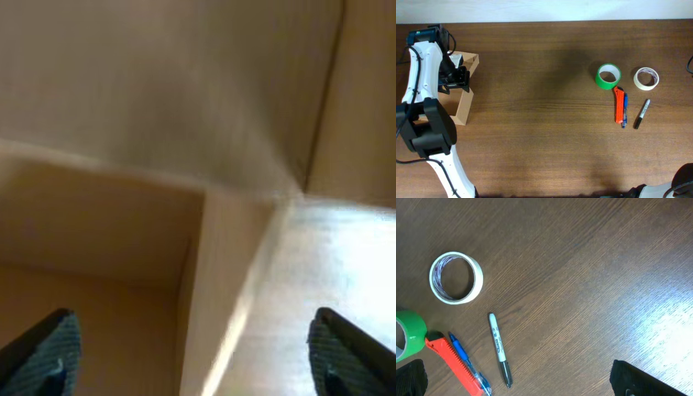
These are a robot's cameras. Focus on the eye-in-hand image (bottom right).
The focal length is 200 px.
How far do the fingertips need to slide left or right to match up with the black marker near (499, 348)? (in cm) 3.8 to the left
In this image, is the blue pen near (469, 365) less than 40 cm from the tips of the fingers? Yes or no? Yes.
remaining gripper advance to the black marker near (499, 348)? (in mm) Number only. 204
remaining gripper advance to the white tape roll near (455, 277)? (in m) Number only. 0.272
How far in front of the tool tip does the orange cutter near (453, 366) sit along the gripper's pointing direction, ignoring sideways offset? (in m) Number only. 0.201
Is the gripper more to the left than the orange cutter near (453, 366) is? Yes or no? No.
